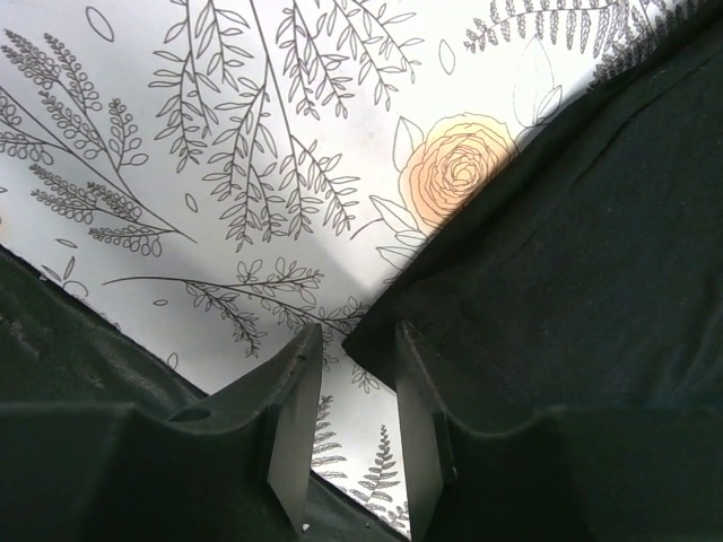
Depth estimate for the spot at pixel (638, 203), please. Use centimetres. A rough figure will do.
Roughly 15 centimetres
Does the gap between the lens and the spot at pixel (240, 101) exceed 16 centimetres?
No
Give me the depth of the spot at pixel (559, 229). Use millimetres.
Roughly 150 millimetres
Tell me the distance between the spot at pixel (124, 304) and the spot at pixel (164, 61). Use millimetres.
Roughly 71 millimetres
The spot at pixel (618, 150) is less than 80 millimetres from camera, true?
No
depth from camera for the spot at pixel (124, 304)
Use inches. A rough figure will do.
Roughly 5 inches
